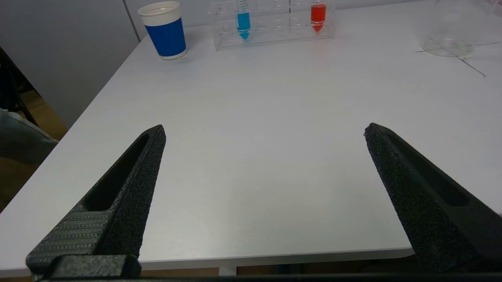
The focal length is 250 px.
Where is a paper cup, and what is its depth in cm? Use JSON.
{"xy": [161, 14], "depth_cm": 44.3}
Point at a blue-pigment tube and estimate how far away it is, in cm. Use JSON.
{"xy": [243, 20], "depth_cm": 49.4}
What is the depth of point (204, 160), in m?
0.291
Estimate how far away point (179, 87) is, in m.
0.421
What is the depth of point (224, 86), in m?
0.404
